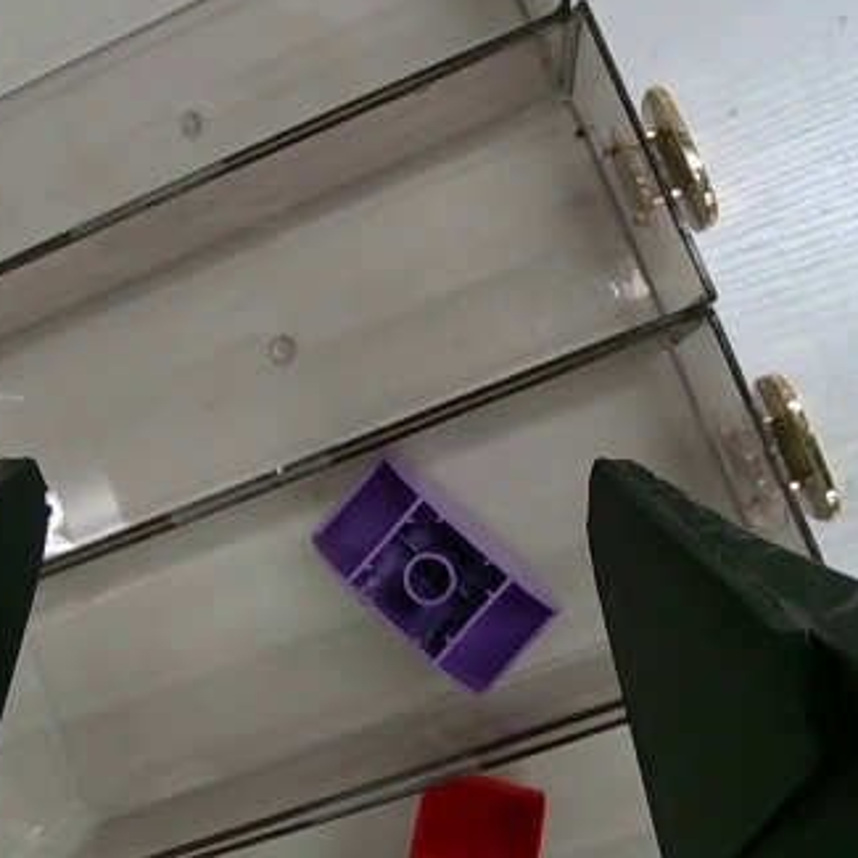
The scene depth at the red lego at pixel 479,835 is 26.4 cm.
In the photo, the red lego at pixel 479,835 is found to the right of the gripper.
The distance between the lens and the purple lego at pixel 465,605 is 27.2 cm.
With the gripper as reference, the purple lego at pixel 465,605 sits to the right.
